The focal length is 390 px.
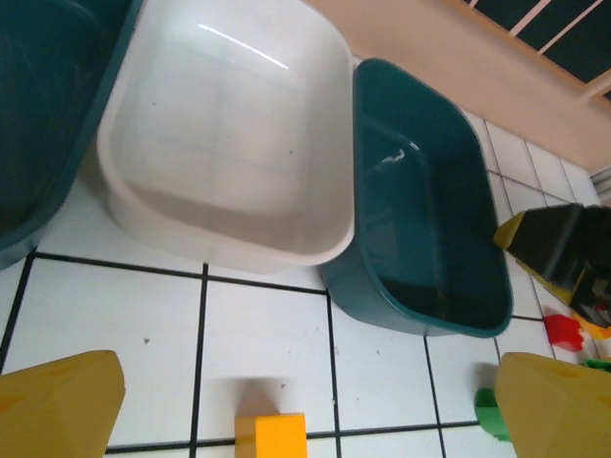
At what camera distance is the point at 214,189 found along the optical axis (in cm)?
29.0

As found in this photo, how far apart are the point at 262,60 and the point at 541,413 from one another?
36.0 cm

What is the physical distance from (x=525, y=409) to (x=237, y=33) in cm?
36.0

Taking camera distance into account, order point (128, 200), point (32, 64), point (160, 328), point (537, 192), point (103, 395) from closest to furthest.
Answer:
point (103, 395)
point (128, 200)
point (160, 328)
point (32, 64)
point (537, 192)

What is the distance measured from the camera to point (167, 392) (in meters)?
0.223

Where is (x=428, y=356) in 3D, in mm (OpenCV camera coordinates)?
(107, 111, 337)

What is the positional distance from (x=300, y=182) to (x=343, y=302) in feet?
0.350

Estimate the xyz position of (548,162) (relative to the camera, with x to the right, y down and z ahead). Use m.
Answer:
(0.401, -0.110, 0.638)

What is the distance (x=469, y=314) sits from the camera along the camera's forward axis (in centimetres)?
33.1

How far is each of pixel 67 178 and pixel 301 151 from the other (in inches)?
7.88

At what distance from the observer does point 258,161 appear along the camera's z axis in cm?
32.3

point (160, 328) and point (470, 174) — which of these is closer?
point (160, 328)

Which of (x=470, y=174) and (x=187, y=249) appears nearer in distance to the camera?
(x=187, y=249)

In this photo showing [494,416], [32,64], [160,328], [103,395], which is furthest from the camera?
[494,416]

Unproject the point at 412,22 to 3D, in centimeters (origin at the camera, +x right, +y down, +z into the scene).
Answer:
(11.7, -22.7, 42.4)

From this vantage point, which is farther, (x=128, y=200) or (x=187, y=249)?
(x=187, y=249)

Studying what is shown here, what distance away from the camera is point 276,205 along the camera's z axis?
0.314 metres

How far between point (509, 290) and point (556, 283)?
0.145 ft

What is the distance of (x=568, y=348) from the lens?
0.442 m

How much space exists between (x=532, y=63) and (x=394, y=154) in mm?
239

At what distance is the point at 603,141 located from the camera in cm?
63.8

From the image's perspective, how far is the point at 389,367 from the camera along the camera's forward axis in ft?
1.018

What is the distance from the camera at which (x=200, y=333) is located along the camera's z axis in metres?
0.246
